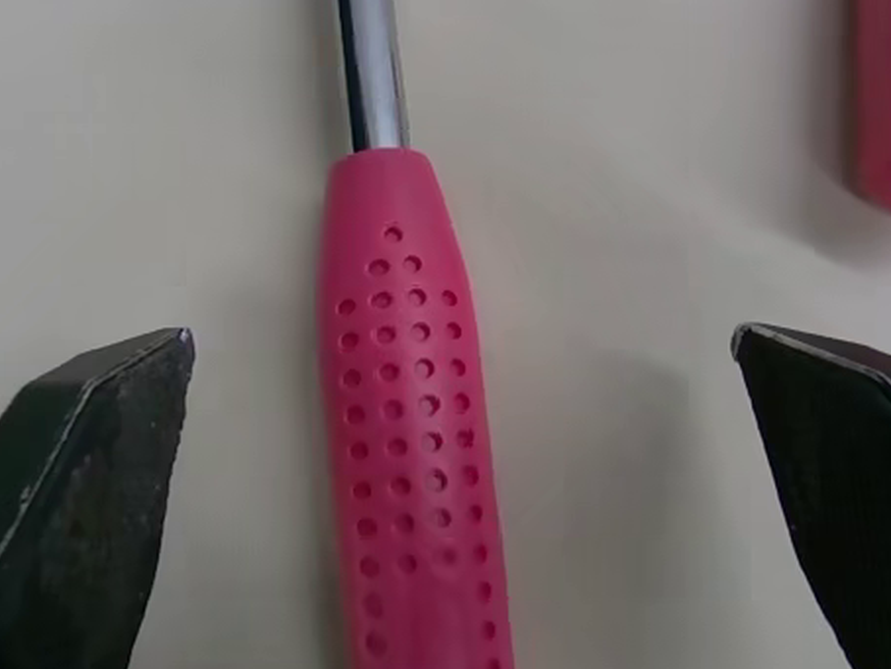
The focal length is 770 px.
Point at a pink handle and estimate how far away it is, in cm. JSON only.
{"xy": [405, 397], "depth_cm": 9.4}
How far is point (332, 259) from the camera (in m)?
0.10
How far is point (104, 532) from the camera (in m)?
0.07
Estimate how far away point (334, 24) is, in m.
0.12
